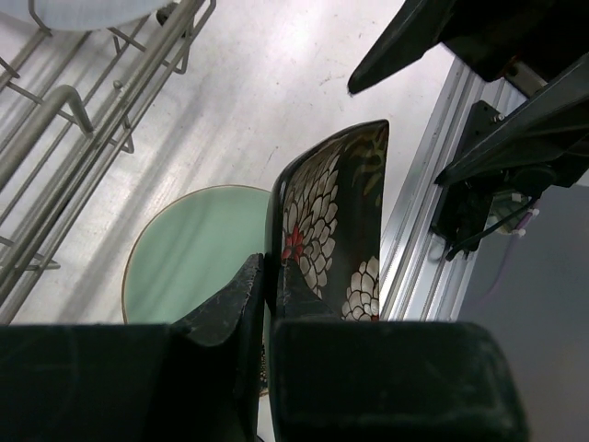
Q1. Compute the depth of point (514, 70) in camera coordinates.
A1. 19.4 centimetres.

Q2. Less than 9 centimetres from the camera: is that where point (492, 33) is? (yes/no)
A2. No.

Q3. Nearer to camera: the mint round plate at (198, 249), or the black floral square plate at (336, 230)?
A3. The black floral square plate.

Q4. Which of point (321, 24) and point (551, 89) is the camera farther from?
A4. Point (321, 24).

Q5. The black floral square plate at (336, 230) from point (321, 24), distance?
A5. 29.9 centimetres.

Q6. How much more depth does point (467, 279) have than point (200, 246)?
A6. 10.7 centimetres.

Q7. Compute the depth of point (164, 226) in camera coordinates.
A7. 32.6 centimetres.

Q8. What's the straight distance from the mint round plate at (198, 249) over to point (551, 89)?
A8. 28.6 centimetres.

